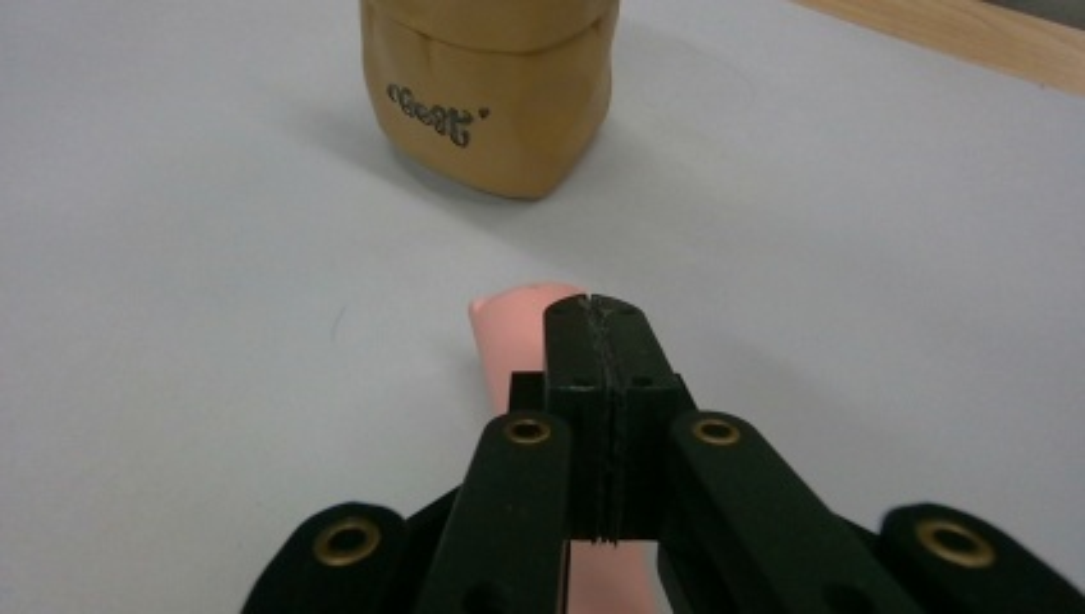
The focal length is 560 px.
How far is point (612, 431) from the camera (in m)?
0.078
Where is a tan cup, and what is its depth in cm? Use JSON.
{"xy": [487, 70], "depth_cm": 14.8}
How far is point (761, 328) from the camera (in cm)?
16.7
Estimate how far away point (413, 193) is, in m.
0.195
